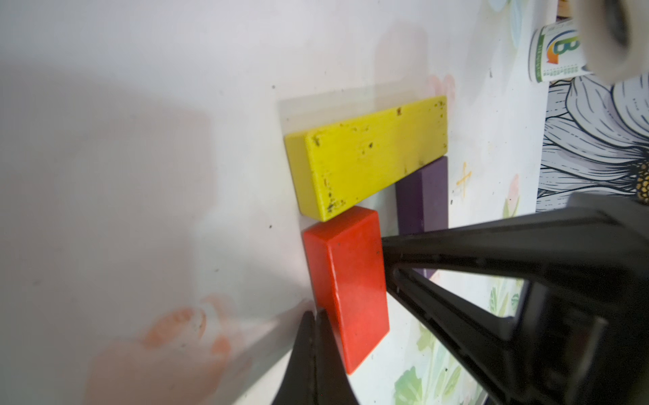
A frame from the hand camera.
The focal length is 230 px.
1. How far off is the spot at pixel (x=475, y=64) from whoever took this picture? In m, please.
0.164 metres
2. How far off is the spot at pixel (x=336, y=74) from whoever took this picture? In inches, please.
3.5 inches
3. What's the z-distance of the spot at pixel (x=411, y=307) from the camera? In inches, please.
4.2 inches
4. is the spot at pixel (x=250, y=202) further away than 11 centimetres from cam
No
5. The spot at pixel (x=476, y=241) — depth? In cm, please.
8.6 centimetres
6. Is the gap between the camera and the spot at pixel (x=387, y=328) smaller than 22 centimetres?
Yes
